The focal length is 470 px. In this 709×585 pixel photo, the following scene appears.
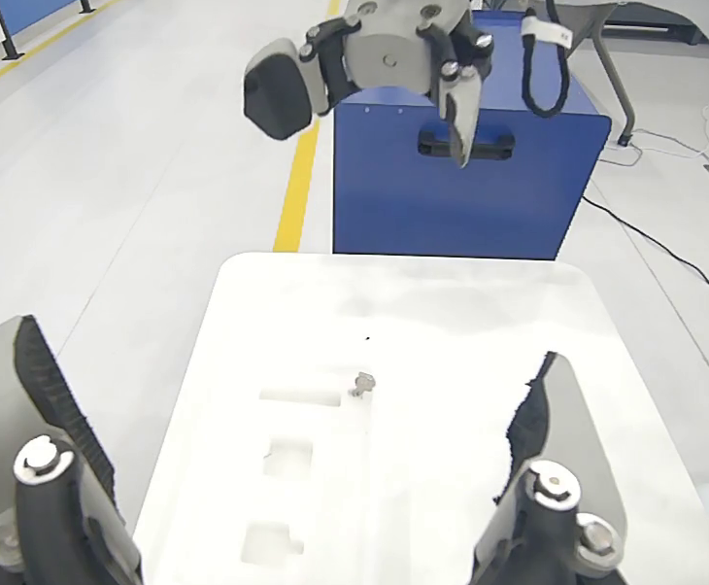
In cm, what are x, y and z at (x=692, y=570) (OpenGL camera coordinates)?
(33.2, -27.0, -44.6)

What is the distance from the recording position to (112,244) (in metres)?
1.79

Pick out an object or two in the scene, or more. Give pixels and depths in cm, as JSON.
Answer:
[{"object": "foam tray", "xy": [254, 492], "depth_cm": 44.9}, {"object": "blue cabinet", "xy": [461, 186], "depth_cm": 79.4}, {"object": "key", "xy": [361, 384], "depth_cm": 55.4}]

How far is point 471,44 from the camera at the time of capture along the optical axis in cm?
27.9

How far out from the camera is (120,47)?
3.65 m

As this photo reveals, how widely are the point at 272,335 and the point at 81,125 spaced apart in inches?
103.69

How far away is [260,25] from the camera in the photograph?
394.9cm

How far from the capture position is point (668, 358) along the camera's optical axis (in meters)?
1.50

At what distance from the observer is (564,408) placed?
0.347ft

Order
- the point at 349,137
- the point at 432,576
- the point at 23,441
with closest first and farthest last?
the point at 23,441 < the point at 432,576 < the point at 349,137

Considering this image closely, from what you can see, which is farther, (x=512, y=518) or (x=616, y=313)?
(x=616, y=313)

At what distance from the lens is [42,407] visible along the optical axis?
0.259ft

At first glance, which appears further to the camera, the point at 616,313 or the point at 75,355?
the point at 616,313

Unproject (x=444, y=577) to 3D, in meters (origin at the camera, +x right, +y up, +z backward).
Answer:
(0.081, -0.253, -0.398)

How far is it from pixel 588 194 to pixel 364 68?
7.148 feet

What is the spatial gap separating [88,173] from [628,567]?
2496mm

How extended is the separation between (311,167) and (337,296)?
1665mm

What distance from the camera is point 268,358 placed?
0.62 metres
